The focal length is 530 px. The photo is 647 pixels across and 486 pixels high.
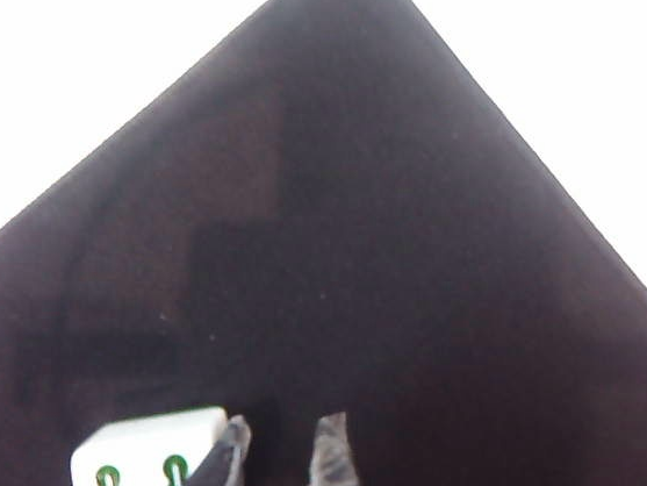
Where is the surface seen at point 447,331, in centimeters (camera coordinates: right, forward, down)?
(3.4, 14.4, 2.4)

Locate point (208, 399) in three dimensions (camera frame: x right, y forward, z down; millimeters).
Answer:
(-31, 145, 43)

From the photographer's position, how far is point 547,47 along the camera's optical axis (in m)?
0.142

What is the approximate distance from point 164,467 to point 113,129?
0.292 feet

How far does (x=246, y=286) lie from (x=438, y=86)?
0.247 feet

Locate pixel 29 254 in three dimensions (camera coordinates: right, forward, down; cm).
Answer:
(-8.0, 14.5, 0.3)

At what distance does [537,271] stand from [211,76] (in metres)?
0.103

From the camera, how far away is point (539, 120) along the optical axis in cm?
14.2

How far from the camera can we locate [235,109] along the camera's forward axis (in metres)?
0.143

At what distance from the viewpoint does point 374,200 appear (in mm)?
143

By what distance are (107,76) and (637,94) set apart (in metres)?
0.144

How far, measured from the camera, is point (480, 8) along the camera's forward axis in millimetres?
142

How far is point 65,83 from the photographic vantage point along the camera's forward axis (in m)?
0.145

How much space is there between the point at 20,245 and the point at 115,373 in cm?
4.3

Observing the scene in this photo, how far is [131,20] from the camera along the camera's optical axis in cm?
14.4

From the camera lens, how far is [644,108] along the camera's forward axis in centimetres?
14.2

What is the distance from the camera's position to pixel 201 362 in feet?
0.476

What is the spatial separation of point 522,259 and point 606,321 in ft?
0.093
